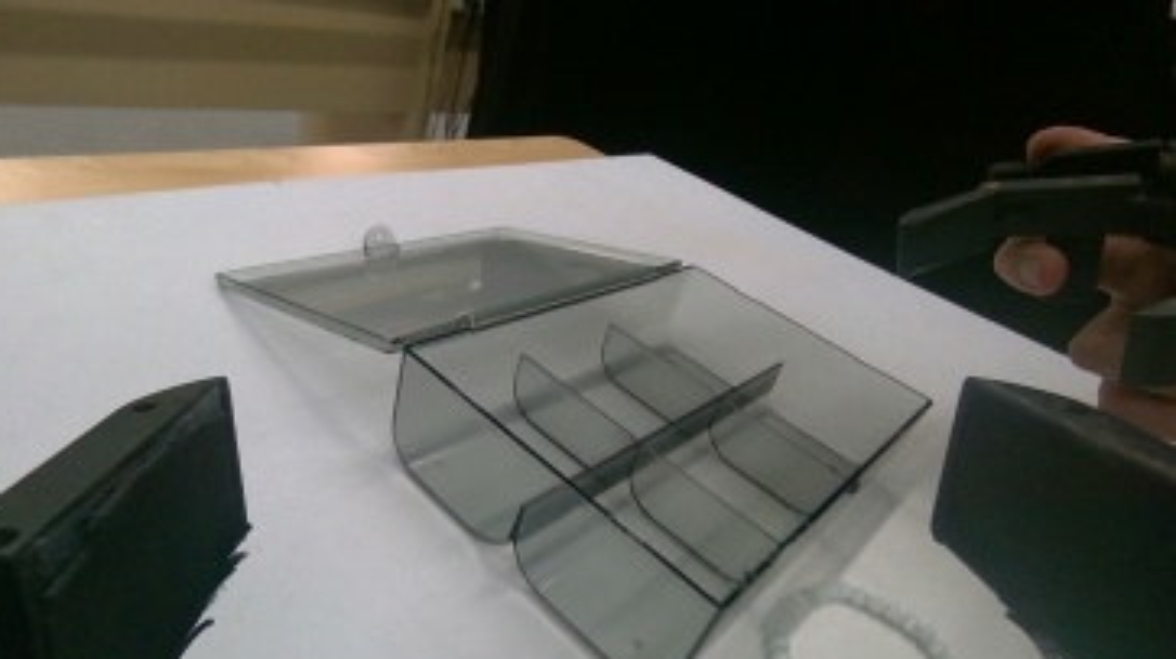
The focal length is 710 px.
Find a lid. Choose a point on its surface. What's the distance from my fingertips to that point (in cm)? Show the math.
Where the fingertips would meet: pixel (577, 429), depth ≈ 11.2 cm
Lid: pixel (394, 293), depth ≈ 32.5 cm
Forward = object depth - fingertip depth = 32.5 - 11.2 = 21.3 cm
Right of the fingertips ≈ -6.4 cm
Down from the fingertips ≈ -5.0 cm
Distance = sqrt(forward^2 + right^2 + down^2) = sqrt(21.3^2 + (-6.4)^2 + (-5.0)^2) = 22.8 cm
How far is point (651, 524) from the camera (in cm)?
24.8
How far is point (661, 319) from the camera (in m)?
0.344
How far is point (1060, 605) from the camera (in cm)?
6.3
